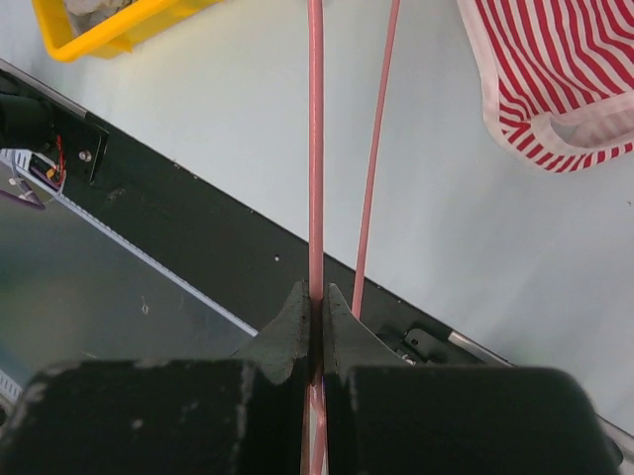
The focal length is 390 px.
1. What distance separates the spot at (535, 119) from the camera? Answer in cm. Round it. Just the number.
30
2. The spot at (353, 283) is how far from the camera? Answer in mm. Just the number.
386
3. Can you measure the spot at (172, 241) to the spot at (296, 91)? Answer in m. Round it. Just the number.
0.23
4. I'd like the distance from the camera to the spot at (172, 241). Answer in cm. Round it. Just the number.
45
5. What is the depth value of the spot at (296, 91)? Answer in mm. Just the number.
372
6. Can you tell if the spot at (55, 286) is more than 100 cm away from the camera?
No
